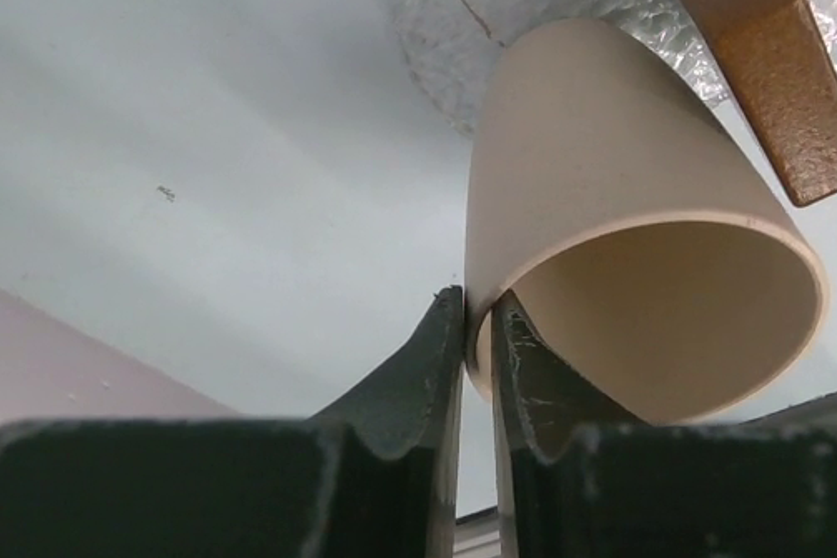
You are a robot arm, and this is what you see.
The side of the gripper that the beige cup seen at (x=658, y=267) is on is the right.
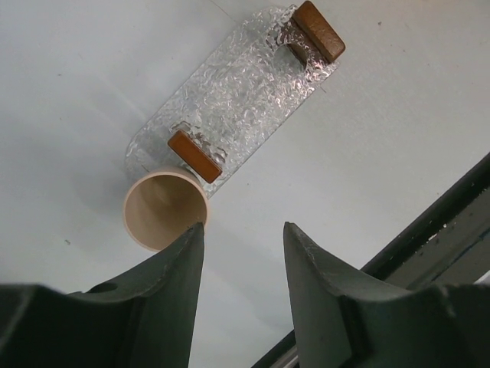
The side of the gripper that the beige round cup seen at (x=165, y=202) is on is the left.
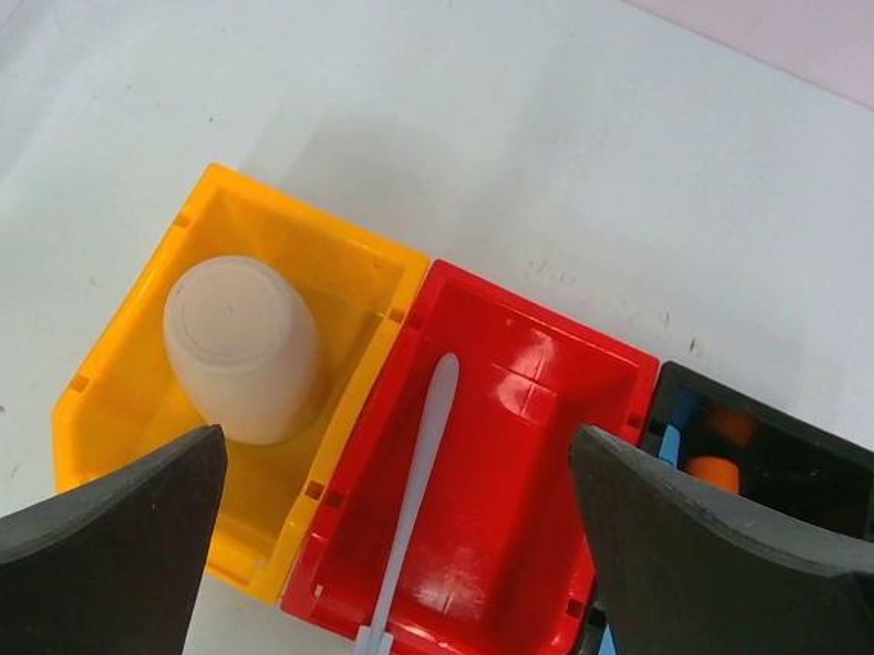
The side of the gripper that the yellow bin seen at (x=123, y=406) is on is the left.
